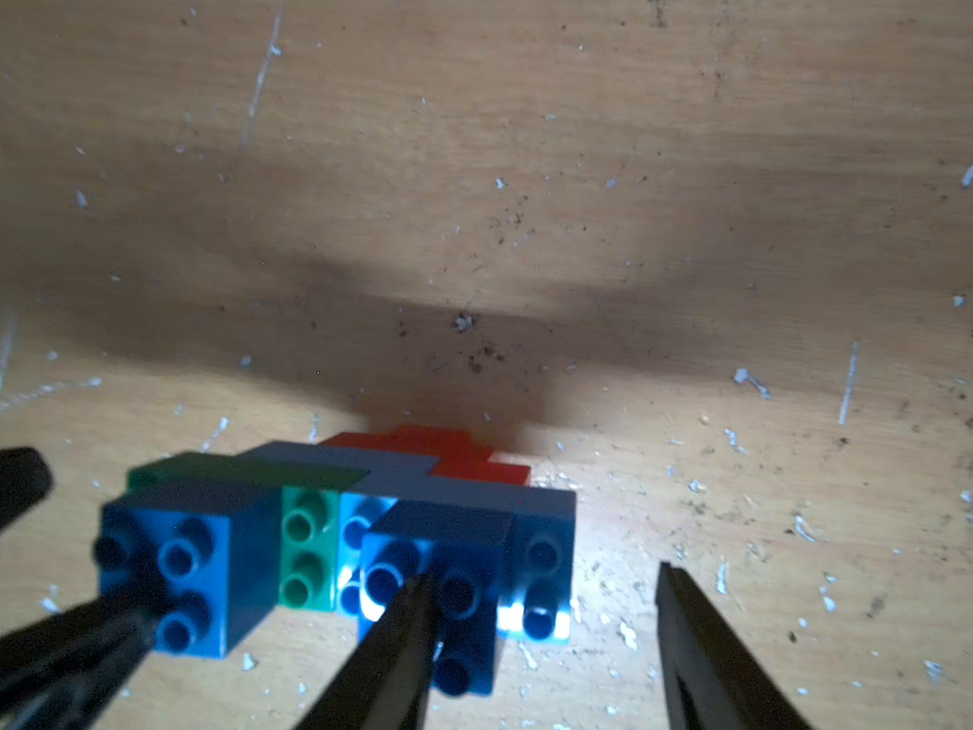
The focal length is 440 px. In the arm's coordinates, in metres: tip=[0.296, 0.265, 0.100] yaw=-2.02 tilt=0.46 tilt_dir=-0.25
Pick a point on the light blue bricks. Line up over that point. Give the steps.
Light blue bricks: pixel (538, 553)
Where the gripper would land: (539, 576)
Gap right in the image: about -0.001 m
Gap up in the image: about 0.004 m
Image right, in the arm's axes = (cos(yaw), sin(yaw)) = (cos(-2.02), sin(-2.02)) = (-0.434, -0.901)
Image up, in the arm's axes = (-sin(yaw), cos(yaw)) = (0.901, -0.434)
Move = gap right * image right + gap up * image up = -0.001 * (-0.434, -0.901) + 0.004 * (0.901, -0.434) = (0.004, -0.001) m
New position = tip + move = (0.296, 0.265) + (0.004, -0.001) = (0.300, 0.264) m
Length of the move = sqrt(0.004^2 + (-0.001)^2) = 0.004 m
Already lined up (within 0.02 m)? 0.004 < 0.02, so yes
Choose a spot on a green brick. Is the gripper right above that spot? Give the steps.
Green brick: pixel (307, 548)
Where the gripper would land: (539, 576)
Gap right in the image: about -0.059 m
Gap up in the image: about 0.001 m
Image right, in the arm's axes = (cos(yaw), sin(yaw)) = (cos(-2.02), sin(-2.02)) = (-0.434, -0.901)
Image up, in the arm's axes = (-sin(yaw), cos(yaw)) = (0.901, -0.434)
Move = gap right * image right + gap up * image up = -0.059 * (-0.434, -0.901) + 0.001 * (0.901, -0.434) = (0.027, 0.053) m
New position = tip + move = (0.296, 0.265) + (0.027, 0.053) = (0.323, 0.318) m
Length of the move = sqrt(0.027^2 + 0.053^2) = 0.059 m
Lined up (within 0.02 m)? 0.059 >= 0.02, so no
